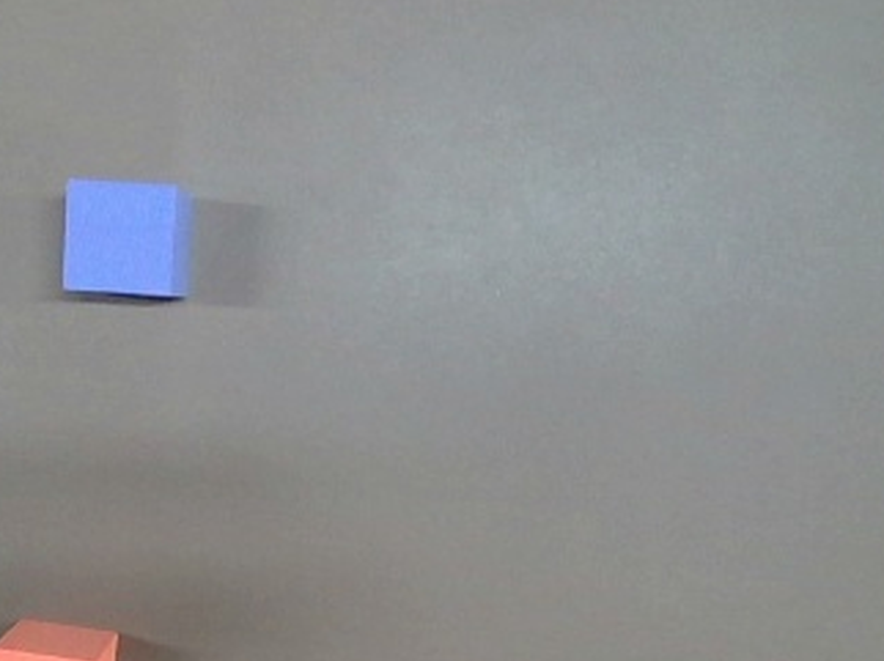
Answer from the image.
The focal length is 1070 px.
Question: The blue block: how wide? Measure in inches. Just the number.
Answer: 2.6

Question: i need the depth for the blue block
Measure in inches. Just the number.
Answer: 22.6

